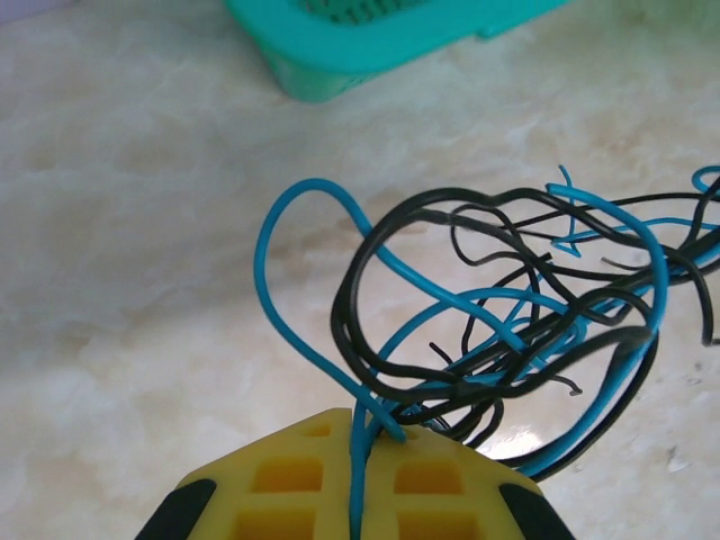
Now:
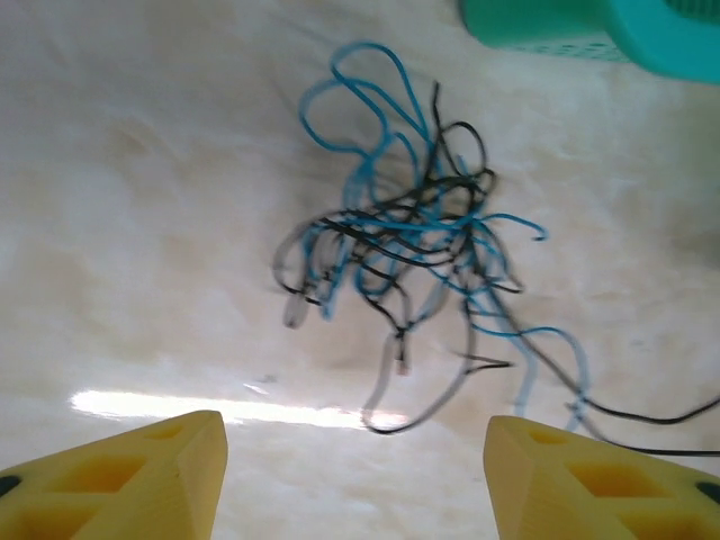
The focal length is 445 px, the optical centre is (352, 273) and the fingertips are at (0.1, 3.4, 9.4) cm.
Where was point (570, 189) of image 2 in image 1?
[473, 164]
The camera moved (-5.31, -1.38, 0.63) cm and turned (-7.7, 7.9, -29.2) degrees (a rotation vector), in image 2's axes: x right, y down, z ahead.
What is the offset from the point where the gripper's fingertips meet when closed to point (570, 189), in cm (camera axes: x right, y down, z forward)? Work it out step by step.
Same point in image 1: (473, 164)
Lens distortion: small
Corrected for the turn = (473, 164) rotated by (7.7, -7.9, 29.2) degrees = (466, 165)
Disparity in x = 466 - 570 = -104 px
Pixels from centre = 466 - 352 = 114 px
Depth = (focal length · move right - pixels from centre · move ahead) / disparity = (445 · (-5.31) - 114 · 0.63) / (-104) = (-2362.95 - 71.82) / (-104) = -2434.77 / (-104) = 23.4 cm
Right of the camera ≈ 11.6 cm
Down from the camera ≈ -4.5 cm
From the fingertips = (right, down, depth) - fingertips = (11.6, -4.5, 23.4) - (0.1, 3.4, 9.4) = (11.5, -7.9, 14.0) cm
Would the fingertips close on that exact spot? no
